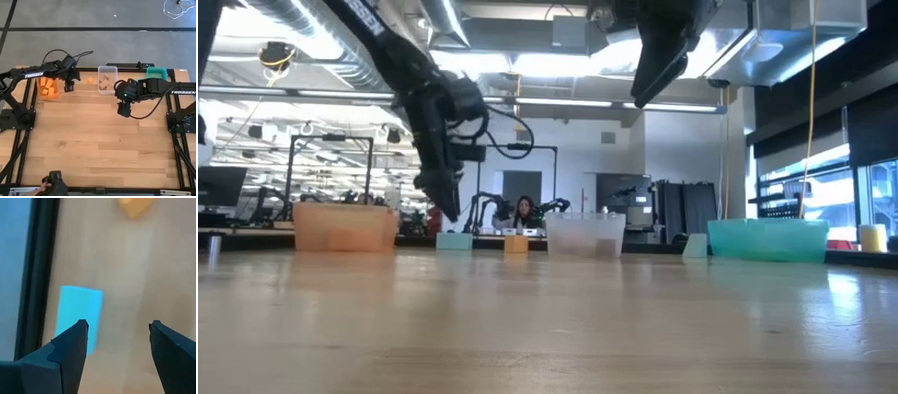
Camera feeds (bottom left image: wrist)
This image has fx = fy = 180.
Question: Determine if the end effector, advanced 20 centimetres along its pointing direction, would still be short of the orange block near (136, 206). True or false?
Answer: false

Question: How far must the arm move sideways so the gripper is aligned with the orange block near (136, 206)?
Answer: The left-right offset of the orange block near (136, 206) with respect to the end effector is 2 centimetres to the right.

